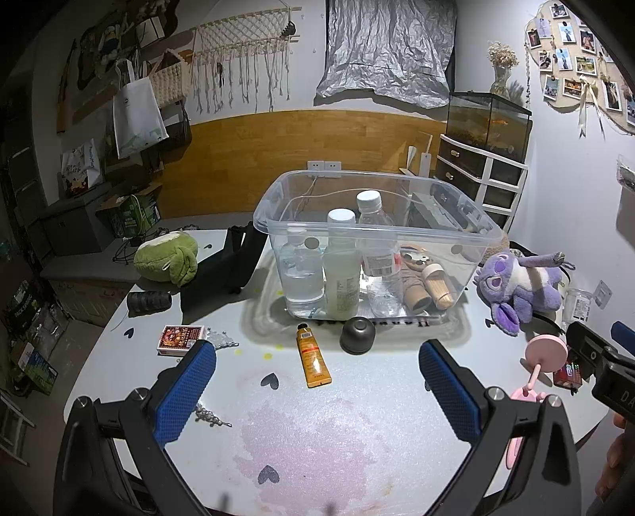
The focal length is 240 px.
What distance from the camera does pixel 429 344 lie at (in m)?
0.099

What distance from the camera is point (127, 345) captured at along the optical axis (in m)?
0.371

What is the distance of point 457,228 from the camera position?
0.425 meters

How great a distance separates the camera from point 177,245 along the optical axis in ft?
1.523

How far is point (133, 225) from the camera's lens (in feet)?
3.646

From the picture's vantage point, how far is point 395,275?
350mm

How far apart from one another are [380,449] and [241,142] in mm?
1283

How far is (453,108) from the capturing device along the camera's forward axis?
65.9cm

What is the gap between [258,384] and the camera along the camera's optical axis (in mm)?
339

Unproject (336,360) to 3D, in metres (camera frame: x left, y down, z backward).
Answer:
(-0.034, 0.142, -0.373)

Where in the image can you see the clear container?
(482, 234)

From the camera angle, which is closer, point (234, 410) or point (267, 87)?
point (234, 410)

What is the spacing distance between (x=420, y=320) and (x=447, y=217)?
22.9 cm

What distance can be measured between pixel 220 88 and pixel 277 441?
4.446 ft

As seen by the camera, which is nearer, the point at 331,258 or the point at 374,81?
the point at 331,258

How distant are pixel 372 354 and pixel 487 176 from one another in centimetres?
64.1

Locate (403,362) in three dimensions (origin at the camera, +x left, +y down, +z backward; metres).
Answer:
(-0.145, 0.148, -0.363)

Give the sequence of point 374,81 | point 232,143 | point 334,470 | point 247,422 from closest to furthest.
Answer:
point 334,470
point 247,422
point 374,81
point 232,143
